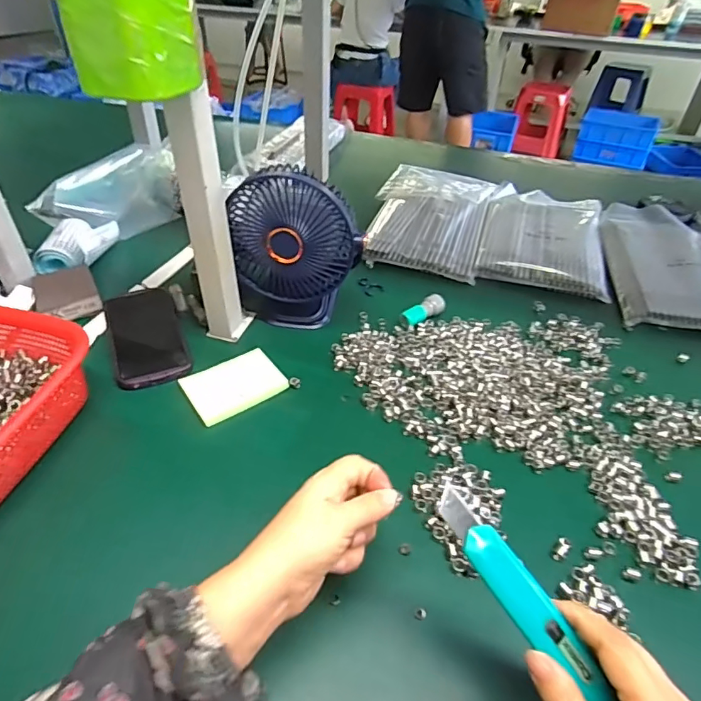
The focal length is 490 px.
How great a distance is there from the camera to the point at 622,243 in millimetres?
784

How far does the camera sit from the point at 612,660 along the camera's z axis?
249mm

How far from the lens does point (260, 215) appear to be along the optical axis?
0.53m

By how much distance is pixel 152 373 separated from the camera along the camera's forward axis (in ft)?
1.74

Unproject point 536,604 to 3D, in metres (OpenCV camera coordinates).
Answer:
(0.104, 0.142, 0.275)

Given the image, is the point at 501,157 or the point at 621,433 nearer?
the point at 621,433

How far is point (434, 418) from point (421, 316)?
0.553 ft

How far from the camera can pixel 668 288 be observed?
2.256ft

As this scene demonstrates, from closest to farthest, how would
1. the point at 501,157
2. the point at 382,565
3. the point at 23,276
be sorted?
the point at 382,565, the point at 23,276, the point at 501,157

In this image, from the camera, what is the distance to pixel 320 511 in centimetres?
30.5

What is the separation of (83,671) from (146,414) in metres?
0.28

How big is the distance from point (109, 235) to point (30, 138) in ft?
3.17

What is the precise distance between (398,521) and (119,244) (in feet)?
2.12

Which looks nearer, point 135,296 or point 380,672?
point 380,672

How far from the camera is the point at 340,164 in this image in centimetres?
118.8

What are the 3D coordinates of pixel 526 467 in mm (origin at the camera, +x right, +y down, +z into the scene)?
(165, 110, 462)

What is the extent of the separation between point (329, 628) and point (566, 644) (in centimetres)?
16.0

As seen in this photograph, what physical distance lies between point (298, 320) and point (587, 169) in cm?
85.3

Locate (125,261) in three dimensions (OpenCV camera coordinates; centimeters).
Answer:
(-36.7, -14.5, 80.2)

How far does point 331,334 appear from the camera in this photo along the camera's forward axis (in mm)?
603

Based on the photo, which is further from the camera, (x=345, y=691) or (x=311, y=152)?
(x=311, y=152)

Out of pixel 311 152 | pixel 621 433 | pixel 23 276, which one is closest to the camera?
pixel 621 433

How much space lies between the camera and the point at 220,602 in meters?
0.27
